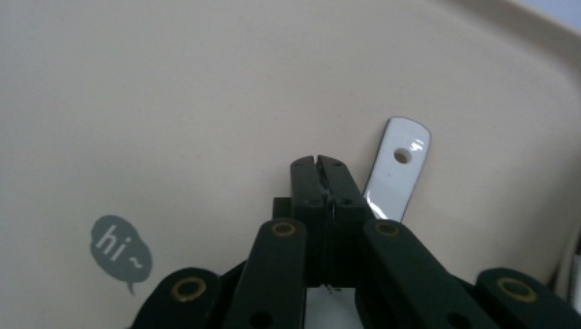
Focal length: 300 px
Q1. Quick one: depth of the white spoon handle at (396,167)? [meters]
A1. Approximately 0.118 meters.

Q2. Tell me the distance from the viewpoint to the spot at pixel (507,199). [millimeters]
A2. The camera is 110 millimeters from the spot at pixel (507,199).

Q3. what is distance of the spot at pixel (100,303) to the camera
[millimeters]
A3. 112 millimeters or so.

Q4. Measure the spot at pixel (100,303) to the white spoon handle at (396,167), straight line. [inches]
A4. Around 4.9 inches.

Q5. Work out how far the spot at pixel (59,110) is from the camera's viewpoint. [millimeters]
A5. Roughly 141 millimeters from the viewpoint.

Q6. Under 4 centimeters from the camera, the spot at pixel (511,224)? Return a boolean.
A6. false

